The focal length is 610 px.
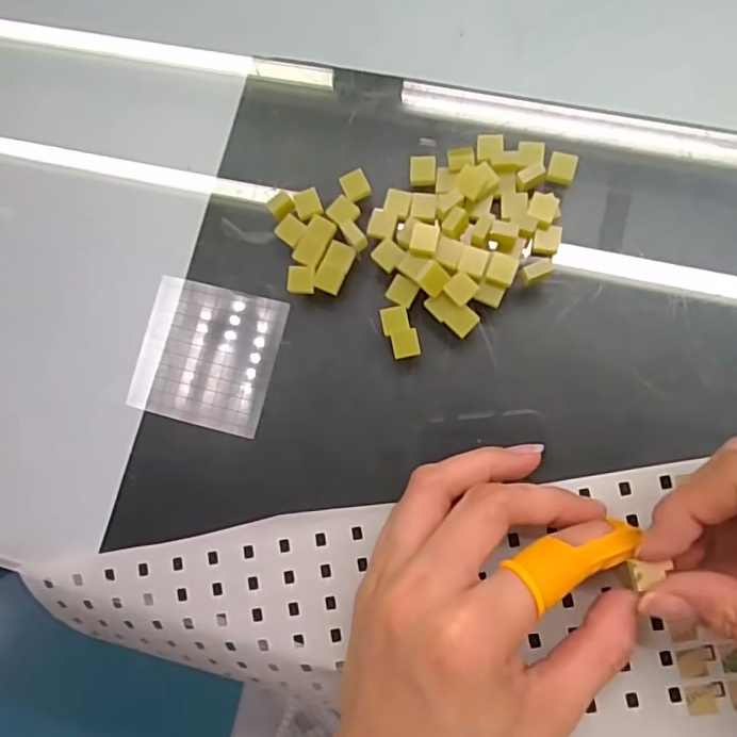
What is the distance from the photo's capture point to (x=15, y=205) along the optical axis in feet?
3.677

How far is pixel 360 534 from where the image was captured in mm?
236

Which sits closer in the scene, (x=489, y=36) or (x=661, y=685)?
(x=661, y=685)

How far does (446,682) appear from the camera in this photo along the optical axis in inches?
6.81

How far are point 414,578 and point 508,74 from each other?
3.978ft

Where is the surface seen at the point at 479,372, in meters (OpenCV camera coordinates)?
(0.044, 0.001, 0.241)

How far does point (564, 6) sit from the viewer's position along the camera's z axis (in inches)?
41.58

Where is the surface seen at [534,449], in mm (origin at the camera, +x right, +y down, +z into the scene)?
(61, 30, 224)

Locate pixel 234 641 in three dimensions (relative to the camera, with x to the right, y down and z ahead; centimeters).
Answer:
(-5.2, 10.7, 23.9)

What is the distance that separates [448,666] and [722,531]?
0.111 meters

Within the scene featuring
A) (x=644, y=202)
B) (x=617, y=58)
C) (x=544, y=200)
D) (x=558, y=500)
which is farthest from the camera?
(x=617, y=58)

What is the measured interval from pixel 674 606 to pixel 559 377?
8.9 cm

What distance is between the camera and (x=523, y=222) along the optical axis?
9.19 inches

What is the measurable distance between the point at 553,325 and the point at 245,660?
0.181 metres

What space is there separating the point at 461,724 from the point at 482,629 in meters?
0.027

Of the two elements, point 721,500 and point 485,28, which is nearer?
point 721,500

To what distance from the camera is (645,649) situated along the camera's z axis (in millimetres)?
218

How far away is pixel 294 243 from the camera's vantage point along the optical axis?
0.251 metres

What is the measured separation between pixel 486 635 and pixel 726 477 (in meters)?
0.084

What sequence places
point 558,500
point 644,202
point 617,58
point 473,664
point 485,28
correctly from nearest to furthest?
point 473,664 → point 558,500 → point 644,202 → point 617,58 → point 485,28

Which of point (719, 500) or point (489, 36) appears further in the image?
point (489, 36)

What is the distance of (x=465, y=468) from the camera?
0.704 feet

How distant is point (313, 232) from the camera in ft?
0.821
